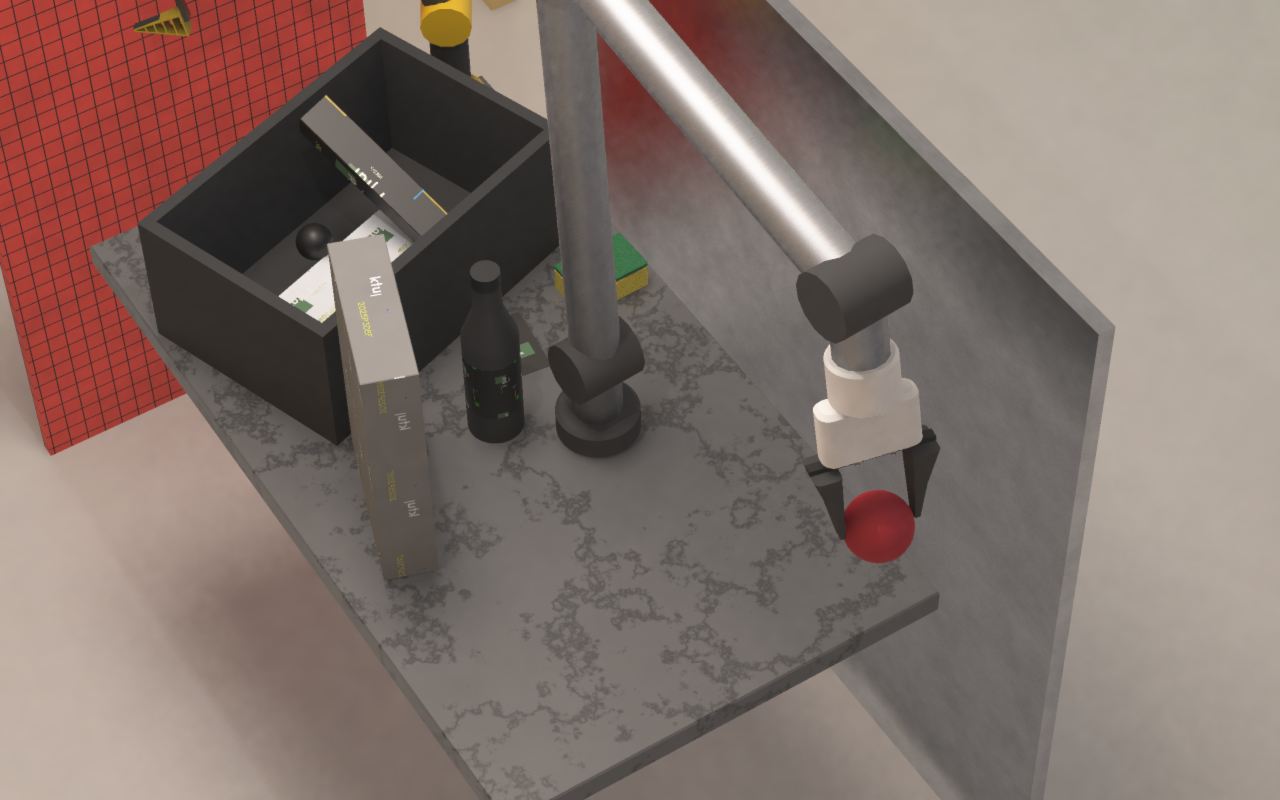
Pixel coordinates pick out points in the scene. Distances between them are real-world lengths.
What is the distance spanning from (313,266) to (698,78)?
28.42 inches

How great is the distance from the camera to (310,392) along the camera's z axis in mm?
3218

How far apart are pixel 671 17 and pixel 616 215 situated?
1.467ft

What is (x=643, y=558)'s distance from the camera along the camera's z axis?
3151mm

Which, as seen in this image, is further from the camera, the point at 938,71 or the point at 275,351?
the point at 938,71

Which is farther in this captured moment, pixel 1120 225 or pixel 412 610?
pixel 1120 225

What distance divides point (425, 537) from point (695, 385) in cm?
37.2

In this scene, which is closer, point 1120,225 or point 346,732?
point 346,732

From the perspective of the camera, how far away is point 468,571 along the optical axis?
3143mm

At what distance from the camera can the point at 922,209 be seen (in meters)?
3.15

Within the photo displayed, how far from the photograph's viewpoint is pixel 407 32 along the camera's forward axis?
15.337 feet

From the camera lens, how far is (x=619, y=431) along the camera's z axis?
10.556ft

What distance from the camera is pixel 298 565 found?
4.01 metres

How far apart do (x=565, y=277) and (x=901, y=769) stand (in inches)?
39.17

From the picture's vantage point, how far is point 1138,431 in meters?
4.14

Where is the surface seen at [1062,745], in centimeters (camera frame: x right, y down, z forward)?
(51.8, 42.3, 381.6)

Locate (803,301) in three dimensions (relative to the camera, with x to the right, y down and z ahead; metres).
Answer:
(0.140, -0.084, 2.660)
